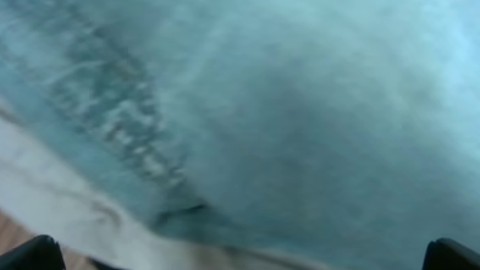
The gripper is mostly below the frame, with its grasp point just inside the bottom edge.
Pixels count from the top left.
the denim @ <323, 71> separation from fingertips - 11.2 centimetres.
